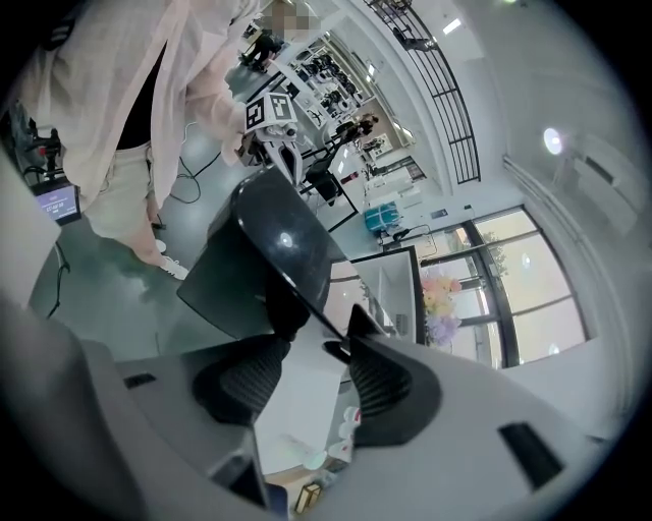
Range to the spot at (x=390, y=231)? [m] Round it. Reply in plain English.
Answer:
The distance between the lens and the spot at (x=390, y=231) is 4.10 m.
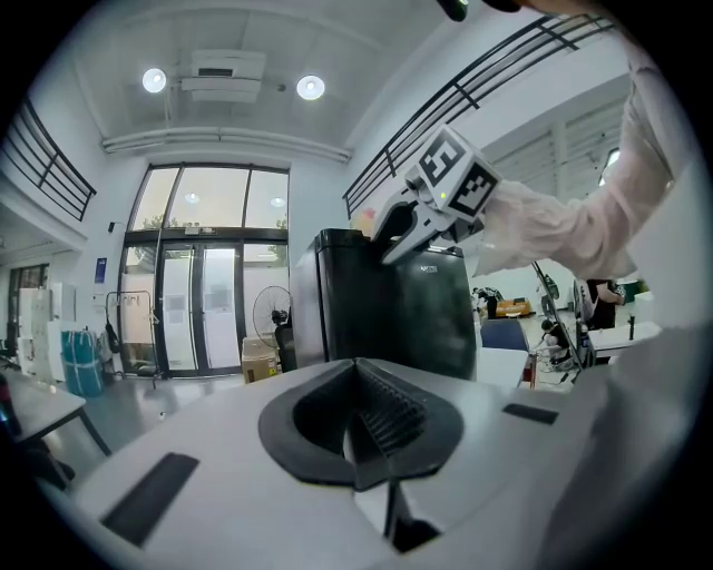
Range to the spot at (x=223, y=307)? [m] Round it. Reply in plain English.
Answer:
The distance between the lens and the spot at (x=223, y=307) is 2.62 m.
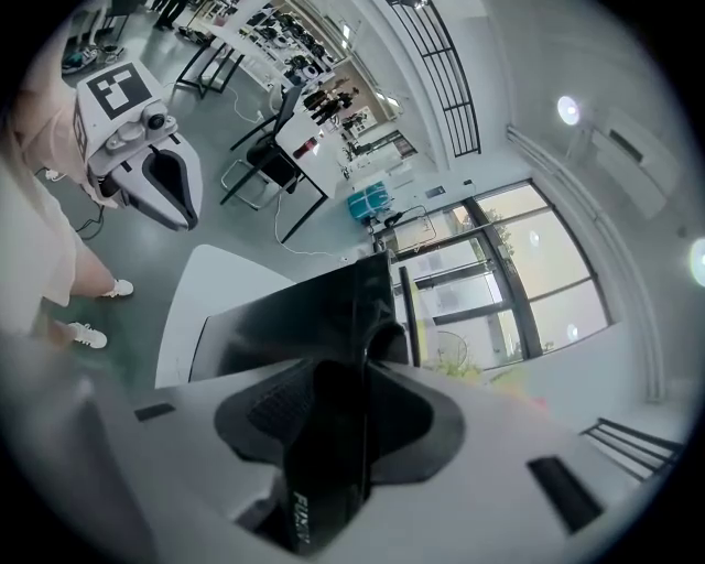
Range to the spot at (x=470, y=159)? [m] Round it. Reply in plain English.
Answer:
The distance between the lens and the spot at (x=470, y=159) is 3.02 m.
